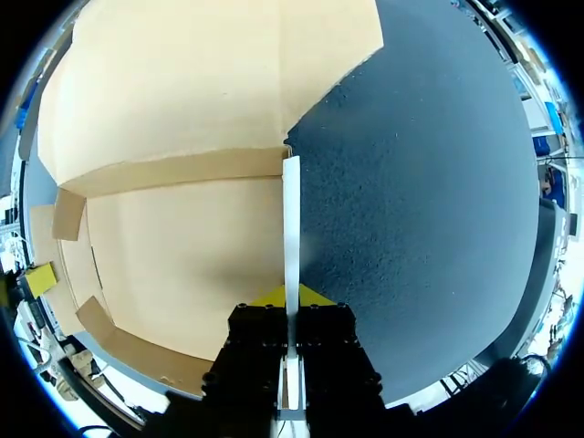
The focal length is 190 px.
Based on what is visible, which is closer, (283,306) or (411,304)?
(283,306)

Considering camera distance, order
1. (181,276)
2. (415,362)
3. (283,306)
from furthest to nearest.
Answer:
1. (415,362)
2. (181,276)
3. (283,306)

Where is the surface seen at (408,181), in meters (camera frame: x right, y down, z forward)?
(0.072, -0.024, 0.104)

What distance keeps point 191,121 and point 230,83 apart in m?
0.033

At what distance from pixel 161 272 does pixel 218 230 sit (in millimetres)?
51

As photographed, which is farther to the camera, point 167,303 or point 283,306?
point 167,303

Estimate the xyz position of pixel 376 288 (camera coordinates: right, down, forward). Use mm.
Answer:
(53, 45, 111)

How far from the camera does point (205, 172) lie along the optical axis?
100 millimetres

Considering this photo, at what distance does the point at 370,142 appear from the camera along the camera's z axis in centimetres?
10.2

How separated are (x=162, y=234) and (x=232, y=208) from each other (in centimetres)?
5.0

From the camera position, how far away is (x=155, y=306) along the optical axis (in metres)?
0.104

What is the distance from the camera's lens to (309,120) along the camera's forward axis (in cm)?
10.0

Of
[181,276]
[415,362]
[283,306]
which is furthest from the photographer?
[415,362]

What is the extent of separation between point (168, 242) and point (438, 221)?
7.12 inches

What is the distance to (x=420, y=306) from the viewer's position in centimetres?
11.4

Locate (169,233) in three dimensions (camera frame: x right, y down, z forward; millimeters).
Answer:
(-77, 8, 101)

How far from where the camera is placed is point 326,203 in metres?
0.105

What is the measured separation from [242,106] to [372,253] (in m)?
0.117

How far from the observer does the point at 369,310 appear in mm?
112

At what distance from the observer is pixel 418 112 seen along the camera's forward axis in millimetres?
100

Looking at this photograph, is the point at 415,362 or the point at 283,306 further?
the point at 415,362

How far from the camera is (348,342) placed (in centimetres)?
6.0

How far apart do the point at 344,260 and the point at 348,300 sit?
28mm
